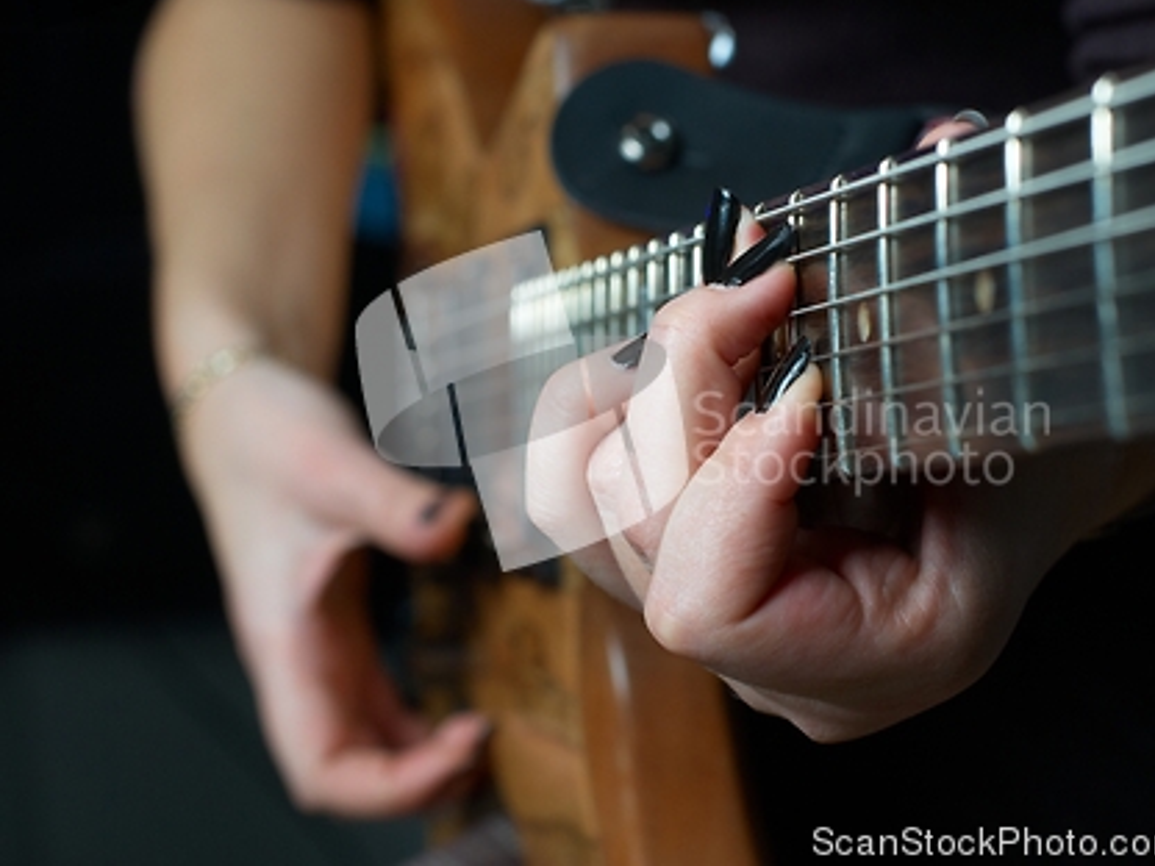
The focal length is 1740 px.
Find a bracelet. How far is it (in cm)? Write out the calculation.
Location: (209, 378)
Opposite edges: (170, 412), (254, 348)
Span in pixels = √((254 − 170)² + (412 − 348)²) = 106 px
Real span ≈ 5.0 cm
Distance = focal length × real span ÷ span in pixels = 1740 × 5.0 ÷ 106 = 82.1 cm
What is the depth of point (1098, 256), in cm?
41.7
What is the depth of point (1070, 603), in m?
0.509
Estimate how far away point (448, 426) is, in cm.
54.7
